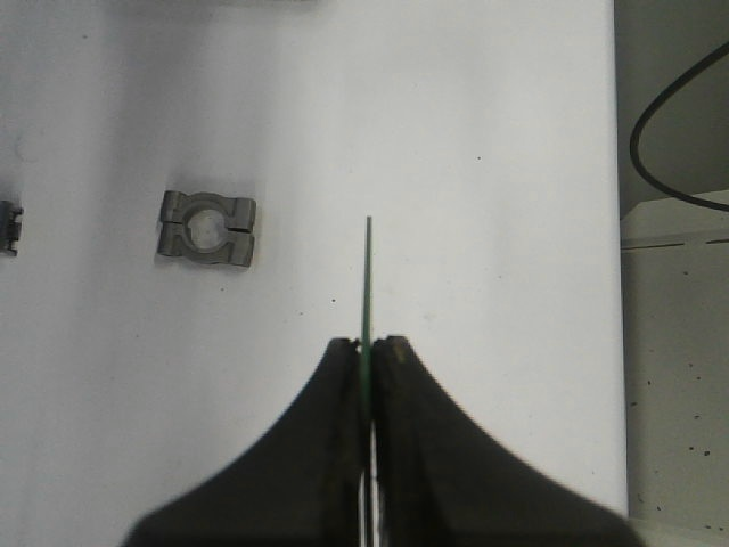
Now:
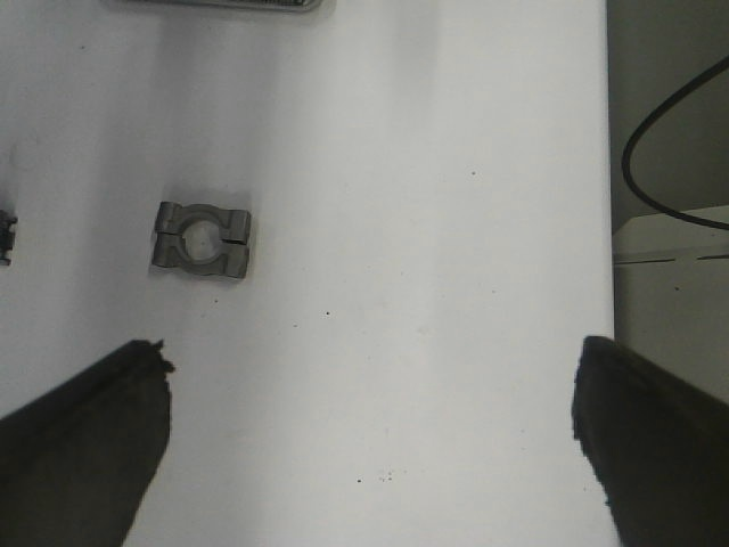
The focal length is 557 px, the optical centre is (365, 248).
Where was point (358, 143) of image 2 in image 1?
[361, 129]
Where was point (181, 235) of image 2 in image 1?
[186, 224]
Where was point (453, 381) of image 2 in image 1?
[460, 367]
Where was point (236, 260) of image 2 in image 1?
[241, 248]
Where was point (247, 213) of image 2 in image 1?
[252, 201]
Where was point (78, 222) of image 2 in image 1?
[83, 213]
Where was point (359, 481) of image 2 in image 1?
hidden
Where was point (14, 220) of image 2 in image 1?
[19, 211]
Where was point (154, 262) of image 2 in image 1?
[159, 251]
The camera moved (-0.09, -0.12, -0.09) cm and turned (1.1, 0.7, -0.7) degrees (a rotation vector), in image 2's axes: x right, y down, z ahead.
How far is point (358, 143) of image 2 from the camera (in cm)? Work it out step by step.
In image 1: (361, 129)
Lens distortion: small
Corrected for the turn = (361, 129) rotated by (-1.1, -0.7, 0.7) degrees = (356, 140)
Disparity in y = 140 - 143 = -3 px, too small to triangulate
Depth ≈ 34.1 cm
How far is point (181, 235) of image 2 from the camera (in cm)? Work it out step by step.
In image 1: (186, 224)
Lens distortion: small
Corrected for the turn = (186, 224) rotated by (-1.1, -0.7, 0.7) degrees = (179, 232)
Disparity in y = 232 - 235 = -3 px, too small to triangulate
Depth ≈ 32.3 cm
